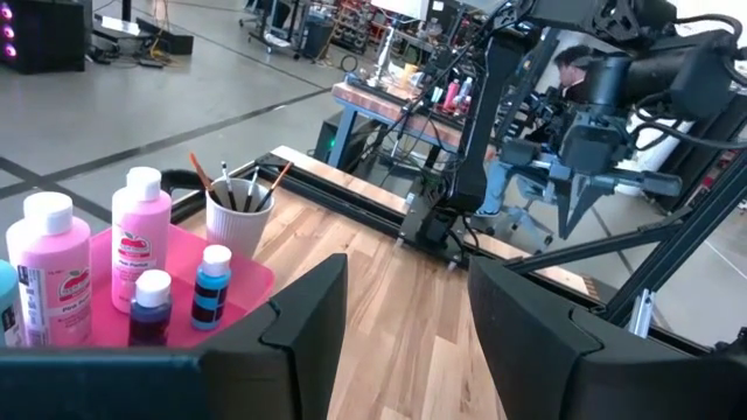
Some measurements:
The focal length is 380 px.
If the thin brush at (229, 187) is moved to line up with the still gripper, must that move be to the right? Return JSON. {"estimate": true}
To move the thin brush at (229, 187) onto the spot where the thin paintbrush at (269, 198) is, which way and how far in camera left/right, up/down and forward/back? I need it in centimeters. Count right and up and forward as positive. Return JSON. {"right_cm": 5.1, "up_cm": -1.5, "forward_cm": 0.4}
